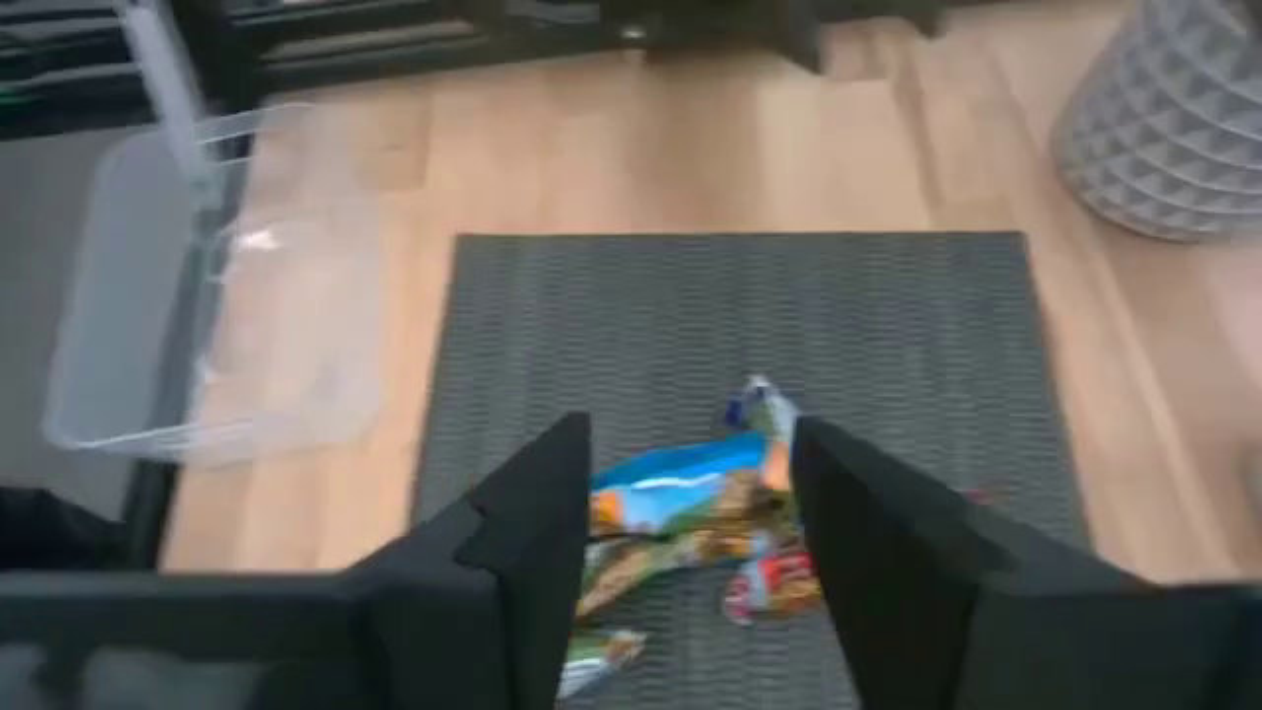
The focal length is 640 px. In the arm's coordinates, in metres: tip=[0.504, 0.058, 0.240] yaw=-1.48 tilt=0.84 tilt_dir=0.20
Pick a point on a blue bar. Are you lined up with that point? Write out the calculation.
Blue bar: at (673, 480)
Spot straight below the gripper: (703, 609)
Gap right in the image ≈ -0.011 m
Gap up in the image ≈ 0.055 m
Image right, in the arm's axes = (cos(yaw), sin(yaw)) = (cos(-1.48), sin(-1.48)) = (0.091, -0.996)
Image up, in the arm's axes = (-sin(yaw), cos(yaw)) = (0.996, 0.091)
Move = gap right * image right + gap up * image up = -0.011 * (0.091, -0.996) + 0.055 * (0.996, 0.091) = (0.054, 0.016) m
Goal = tip + move = (0.504, 0.058) + (0.054, 0.016) = (0.558, 0.074) m
Distance to move = sqrt(0.054^2 + 0.016^2) = 0.056 m
Lined up (within 0.02 m)? 0.056 >= 0.02, so no
